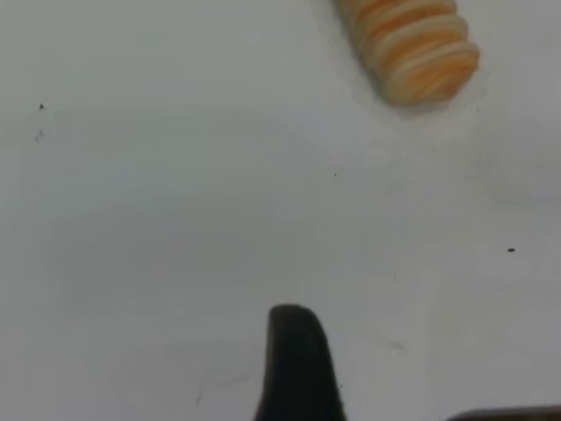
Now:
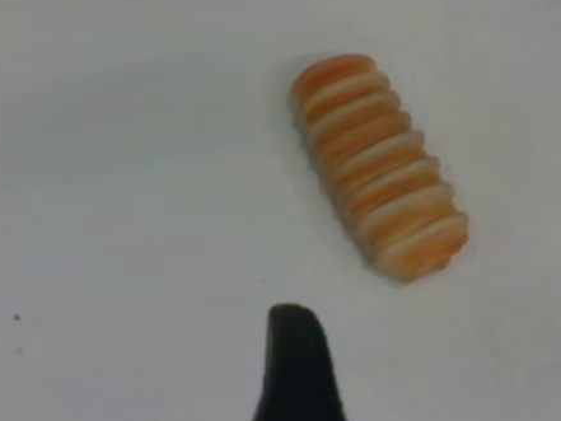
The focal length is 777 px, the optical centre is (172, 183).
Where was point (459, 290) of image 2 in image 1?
[466, 126]
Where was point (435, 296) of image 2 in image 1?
[442, 129]
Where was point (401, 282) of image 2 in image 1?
[410, 113]
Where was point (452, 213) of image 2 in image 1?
[464, 40]
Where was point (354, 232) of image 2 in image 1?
[369, 63]
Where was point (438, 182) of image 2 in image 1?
[453, 14]
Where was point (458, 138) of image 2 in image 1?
[477, 1]
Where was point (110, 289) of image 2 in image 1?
[130, 96]
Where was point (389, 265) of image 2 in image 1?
[399, 85]
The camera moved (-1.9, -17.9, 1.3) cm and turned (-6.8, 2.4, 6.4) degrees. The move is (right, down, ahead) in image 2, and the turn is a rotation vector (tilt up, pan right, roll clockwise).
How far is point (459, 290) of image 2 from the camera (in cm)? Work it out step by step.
Same point in image 1: (466, 126)
Lens distortion: small
Without the rotation = (466, 126) rotated by (6.8, -2.4, -6.4) degrees = (421, 3)
Disparity in y = 3 - 290 = -287 px
Pixels from centre = 3 - 183 = -180 px
Depth = (focal length * move down - pixels from centre * move ahead) / disparity = (777 * (-17.9) - (-180) * 1.3) / (-287) = (-13908.3 - (-234)) / (-287) = -13674.3 / (-287) = 47.6 cm
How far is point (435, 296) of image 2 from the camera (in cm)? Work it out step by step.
Same point in image 1: (442, 129)
Lens distortion: small
Without the rotation = (442, 129) rotated by (6.8, -2.4, -6.4) degrees = (398, 8)
Disparity in y = 8 - 296 = -288 px
Pixels from centre = 8 - 183 = -175 px
Depth = (focal length * move down - pixels from centre * move ahead) / disparity = (777 * (-17.9) - (-175) * 1.3) / (-288) = (-13908.3 - (-227.5)) / (-288) = -13680.8 / (-288) = 47.5 cm
